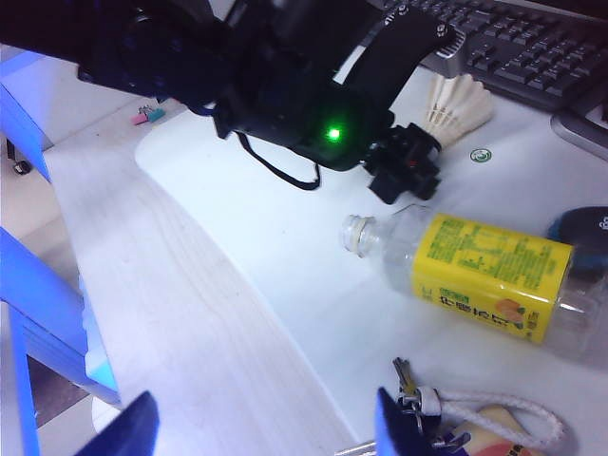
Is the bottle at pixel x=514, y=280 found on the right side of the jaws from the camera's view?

Yes

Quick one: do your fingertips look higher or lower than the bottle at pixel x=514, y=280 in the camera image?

Lower

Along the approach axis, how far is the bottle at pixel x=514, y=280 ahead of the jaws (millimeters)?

141 millimeters

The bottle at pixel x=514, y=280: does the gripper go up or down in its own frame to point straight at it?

Down

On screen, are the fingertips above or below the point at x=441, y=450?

Above

